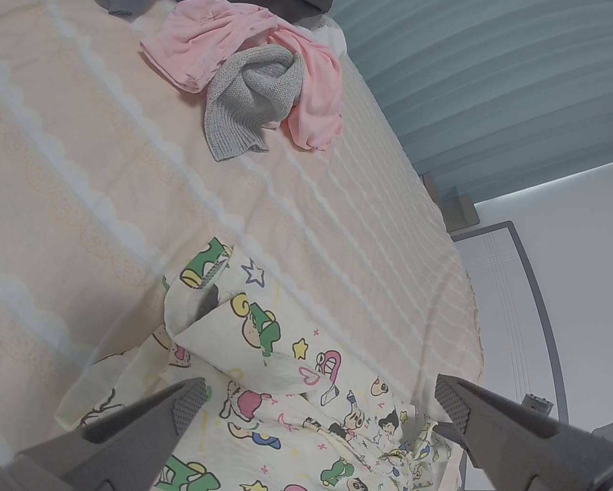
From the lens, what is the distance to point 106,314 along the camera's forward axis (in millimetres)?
123

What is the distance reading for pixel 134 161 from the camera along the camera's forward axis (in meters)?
0.163

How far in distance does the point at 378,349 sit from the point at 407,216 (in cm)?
52.5

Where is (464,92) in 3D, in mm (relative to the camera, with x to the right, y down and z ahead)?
(860, -868, 1088)

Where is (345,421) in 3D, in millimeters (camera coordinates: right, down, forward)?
(41, 196, 233)

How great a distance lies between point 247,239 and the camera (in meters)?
0.232

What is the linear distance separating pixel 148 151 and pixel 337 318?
271 mm

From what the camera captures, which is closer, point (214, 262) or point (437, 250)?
point (214, 262)

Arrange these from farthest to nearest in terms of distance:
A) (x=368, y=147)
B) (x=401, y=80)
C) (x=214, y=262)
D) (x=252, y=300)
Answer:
(x=401, y=80) > (x=368, y=147) > (x=252, y=300) > (x=214, y=262)

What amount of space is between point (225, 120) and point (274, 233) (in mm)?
134

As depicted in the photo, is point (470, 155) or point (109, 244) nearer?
point (109, 244)

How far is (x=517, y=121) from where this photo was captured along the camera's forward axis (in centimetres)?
106.7

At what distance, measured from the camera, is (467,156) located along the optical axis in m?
1.359

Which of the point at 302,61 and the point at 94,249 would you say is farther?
the point at 302,61

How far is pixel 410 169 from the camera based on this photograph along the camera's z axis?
1108 mm

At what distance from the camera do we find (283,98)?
0.737 feet

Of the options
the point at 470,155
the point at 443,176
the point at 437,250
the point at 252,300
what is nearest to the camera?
the point at 252,300

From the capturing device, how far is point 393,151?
931mm

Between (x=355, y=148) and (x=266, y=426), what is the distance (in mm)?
565

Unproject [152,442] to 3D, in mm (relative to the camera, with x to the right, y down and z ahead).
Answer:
(-47, 57, 53)

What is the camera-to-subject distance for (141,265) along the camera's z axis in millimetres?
150

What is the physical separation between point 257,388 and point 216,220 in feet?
0.465

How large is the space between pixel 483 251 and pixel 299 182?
1429mm
